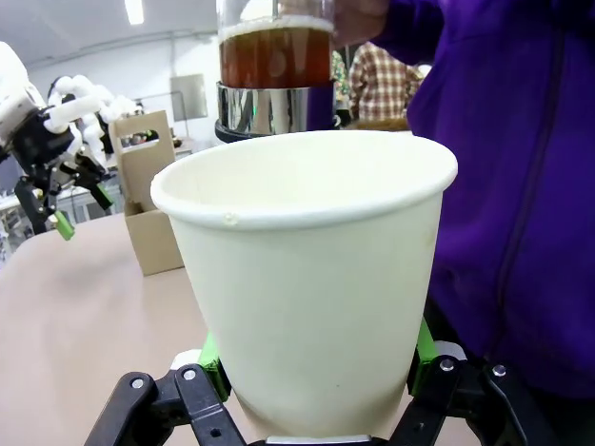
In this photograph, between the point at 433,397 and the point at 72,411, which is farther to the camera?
the point at 72,411

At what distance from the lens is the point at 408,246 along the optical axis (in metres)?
0.070

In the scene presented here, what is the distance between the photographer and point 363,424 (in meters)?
0.096

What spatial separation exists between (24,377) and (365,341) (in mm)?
377

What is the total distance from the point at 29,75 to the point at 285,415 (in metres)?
6.888

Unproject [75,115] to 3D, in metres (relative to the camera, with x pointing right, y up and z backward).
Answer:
(-0.275, 0.135, -0.354)

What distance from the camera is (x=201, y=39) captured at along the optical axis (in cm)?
541.0

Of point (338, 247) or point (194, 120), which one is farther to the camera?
point (194, 120)

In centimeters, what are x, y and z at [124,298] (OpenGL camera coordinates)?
(-22.7, -9.7, -40.7)

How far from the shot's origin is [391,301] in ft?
0.247

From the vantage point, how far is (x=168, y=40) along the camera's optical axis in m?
5.204

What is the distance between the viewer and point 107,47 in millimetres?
4814

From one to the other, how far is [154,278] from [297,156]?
1.284 feet

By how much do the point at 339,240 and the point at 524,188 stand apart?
0.542 ft

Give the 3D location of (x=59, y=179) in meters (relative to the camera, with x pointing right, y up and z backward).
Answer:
(-0.320, 0.060, -0.386)

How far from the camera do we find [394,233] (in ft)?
0.217

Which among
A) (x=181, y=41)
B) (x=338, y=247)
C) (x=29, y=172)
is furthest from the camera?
(x=181, y=41)

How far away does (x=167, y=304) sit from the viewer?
38.7 centimetres

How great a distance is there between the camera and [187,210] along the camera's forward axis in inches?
2.60

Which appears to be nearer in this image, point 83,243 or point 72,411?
point 72,411

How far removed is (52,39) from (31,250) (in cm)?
471.2

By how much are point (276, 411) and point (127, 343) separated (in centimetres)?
29.1

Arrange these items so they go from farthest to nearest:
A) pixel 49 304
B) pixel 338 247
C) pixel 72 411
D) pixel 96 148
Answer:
pixel 96 148 → pixel 49 304 → pixel 72 411 → pixel 338 247
